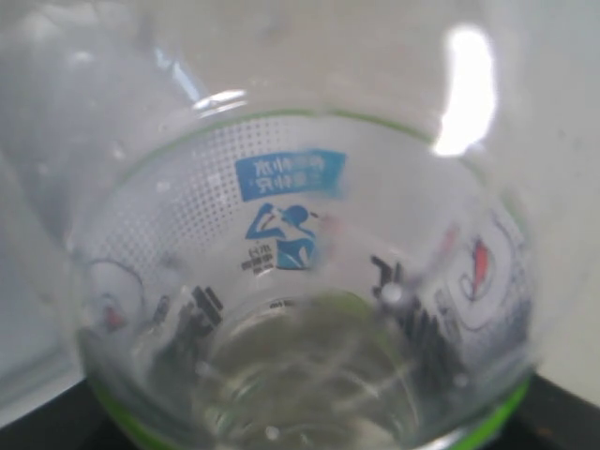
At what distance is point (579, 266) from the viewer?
0.275m

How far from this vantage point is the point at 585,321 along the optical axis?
0.808 feet

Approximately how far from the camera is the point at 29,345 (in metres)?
0.207

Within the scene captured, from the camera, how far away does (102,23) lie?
0.941 feet

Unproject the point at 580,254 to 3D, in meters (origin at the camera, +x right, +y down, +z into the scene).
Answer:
(0.169, 0.029, 0.280)

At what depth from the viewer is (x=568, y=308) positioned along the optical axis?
0.844 feet

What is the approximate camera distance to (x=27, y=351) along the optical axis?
20.6cm

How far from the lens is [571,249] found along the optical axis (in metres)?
0.281

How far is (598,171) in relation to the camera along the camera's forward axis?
31.7 centimetres

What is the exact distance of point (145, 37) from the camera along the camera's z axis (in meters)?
0.297

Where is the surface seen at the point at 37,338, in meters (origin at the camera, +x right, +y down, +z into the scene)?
(-0.117, 0.059, 0.209)
